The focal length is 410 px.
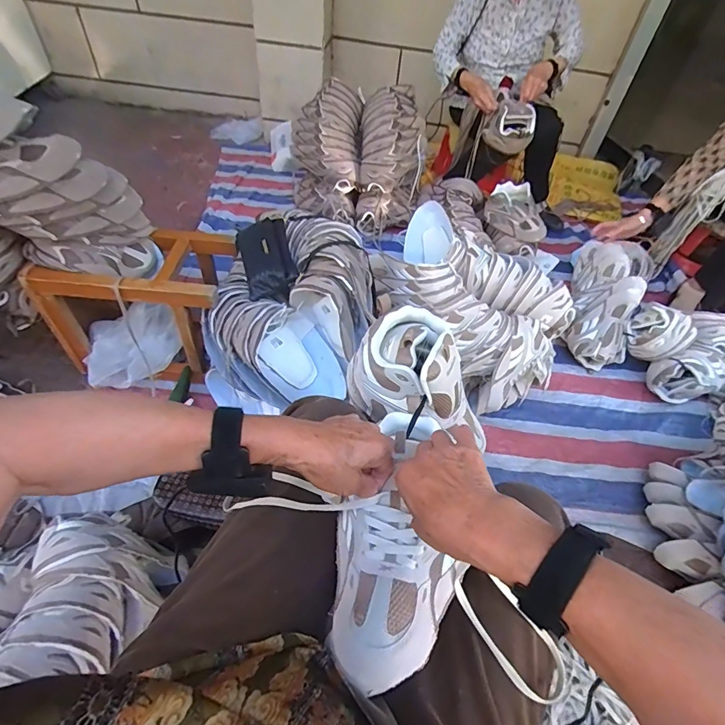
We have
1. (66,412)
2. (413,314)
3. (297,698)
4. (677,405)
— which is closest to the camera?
(66,412)

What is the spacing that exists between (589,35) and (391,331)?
5.841 feet

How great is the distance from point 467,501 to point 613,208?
70.07 inches

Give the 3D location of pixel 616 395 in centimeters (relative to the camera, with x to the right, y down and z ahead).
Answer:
(72.1, 9.3, 115.1)

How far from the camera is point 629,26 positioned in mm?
1508

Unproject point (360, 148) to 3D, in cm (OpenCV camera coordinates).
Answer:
(-0.6, -76.4, 145.2)

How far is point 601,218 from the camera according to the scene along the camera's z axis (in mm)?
1577

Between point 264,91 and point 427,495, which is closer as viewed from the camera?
point 427,495

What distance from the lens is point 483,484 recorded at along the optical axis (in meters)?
0.312

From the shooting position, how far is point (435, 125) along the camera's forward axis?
172.9cm

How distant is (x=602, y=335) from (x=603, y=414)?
0.714 ft

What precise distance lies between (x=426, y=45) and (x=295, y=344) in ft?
5.054

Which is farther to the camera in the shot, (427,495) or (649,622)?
(427,495)

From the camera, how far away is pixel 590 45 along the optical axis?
1.574m

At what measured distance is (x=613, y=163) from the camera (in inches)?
71.62

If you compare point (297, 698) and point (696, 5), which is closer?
point (297, 698)

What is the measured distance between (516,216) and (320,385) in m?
0.922

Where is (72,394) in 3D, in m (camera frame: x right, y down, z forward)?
(-0.205, 0.023, 0.288)

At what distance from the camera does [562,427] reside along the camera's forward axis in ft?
3.499

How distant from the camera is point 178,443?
0.301m

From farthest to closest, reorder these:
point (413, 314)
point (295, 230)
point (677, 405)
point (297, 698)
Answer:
1. point (677, 405)
2. point (295, 230)
3. point (413, 314)
4. point (297, 698)

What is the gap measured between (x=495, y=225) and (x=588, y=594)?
135.1 centimetres

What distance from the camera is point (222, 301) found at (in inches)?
34.87
